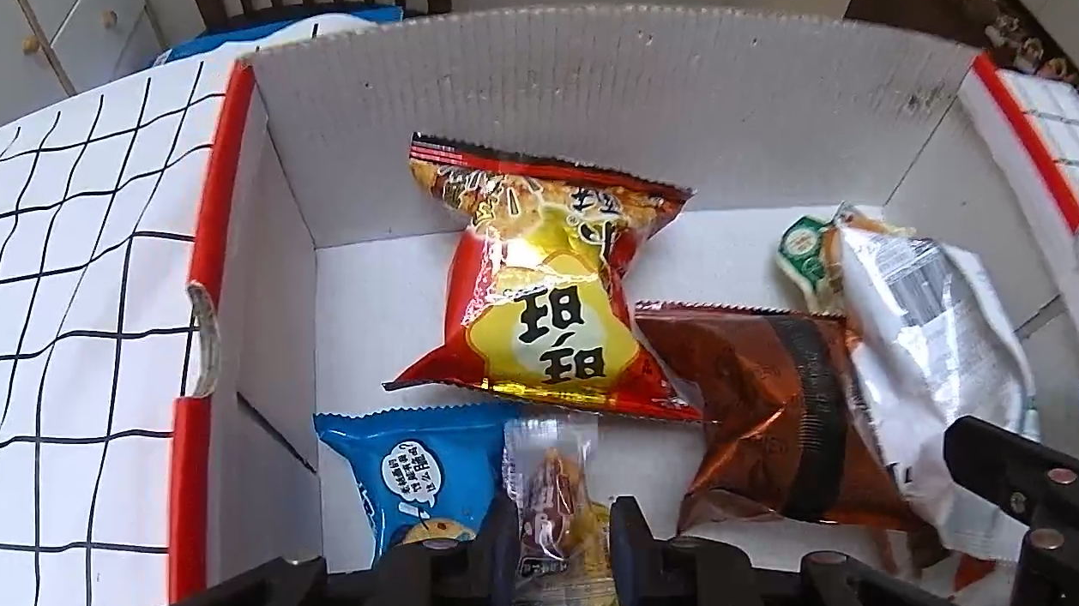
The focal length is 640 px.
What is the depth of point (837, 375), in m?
0.184
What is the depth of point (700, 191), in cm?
26.5
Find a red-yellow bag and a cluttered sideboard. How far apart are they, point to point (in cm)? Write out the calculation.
Red-yellow bag: pixel (539, 324), depth ≈ 18.9 cm
Cluttered sideboard: pixel (96, 33), depth ≈ 61.6 cm
Difference in the image plane ≈ 76.2 cm
Depth difference = 61.6 - 18.9 = 42.7 cm
Distance = sqrt(difference in the image plane^2 + depth difference^2) = sqrt(76.2^2 + 42.7^2) = 87.3 cm
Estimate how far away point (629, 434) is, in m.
0.232
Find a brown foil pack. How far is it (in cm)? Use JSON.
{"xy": [786, 429], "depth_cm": 17.5}
